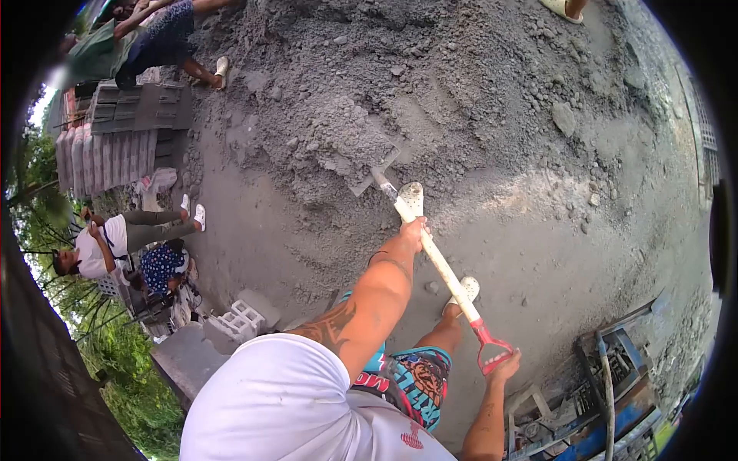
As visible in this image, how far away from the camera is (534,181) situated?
3.061 feet

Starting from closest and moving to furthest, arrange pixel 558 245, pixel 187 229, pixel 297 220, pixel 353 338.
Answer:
1. pixel 353 338
2. pixel 558 245
3. pixel 297 220
4. pixel 187 229

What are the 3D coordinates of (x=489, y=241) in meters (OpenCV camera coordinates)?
(0.628, 0.015, 1.095)

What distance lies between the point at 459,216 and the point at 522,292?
58.5 centimetres

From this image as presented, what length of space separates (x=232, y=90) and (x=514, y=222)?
191.7 cm

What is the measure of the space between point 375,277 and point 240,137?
145.3cm

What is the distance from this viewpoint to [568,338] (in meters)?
1.06

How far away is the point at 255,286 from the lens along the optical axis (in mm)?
1840

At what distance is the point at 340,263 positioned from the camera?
1.33m

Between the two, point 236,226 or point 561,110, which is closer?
point 561,110

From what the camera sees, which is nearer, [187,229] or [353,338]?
[353,338]

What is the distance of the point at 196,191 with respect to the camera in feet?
5.94

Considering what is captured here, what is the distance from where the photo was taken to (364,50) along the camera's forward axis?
0.79 meters

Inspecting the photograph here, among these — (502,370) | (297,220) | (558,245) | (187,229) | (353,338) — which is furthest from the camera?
(187,229)

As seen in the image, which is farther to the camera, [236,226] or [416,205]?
[236,226]

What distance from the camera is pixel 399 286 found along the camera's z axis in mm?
402

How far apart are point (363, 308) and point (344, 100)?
0.70 metres

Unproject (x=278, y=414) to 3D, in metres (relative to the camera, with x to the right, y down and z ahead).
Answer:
(-0.060, 0.120, 0.120)

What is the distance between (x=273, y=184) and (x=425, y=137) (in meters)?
1.00

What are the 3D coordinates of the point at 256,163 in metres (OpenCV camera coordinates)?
(-0.729, -0.500, 1.402)

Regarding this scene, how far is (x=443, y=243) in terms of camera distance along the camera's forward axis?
1184mm

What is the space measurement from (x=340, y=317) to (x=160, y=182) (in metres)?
2.63

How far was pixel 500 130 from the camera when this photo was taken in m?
0.78
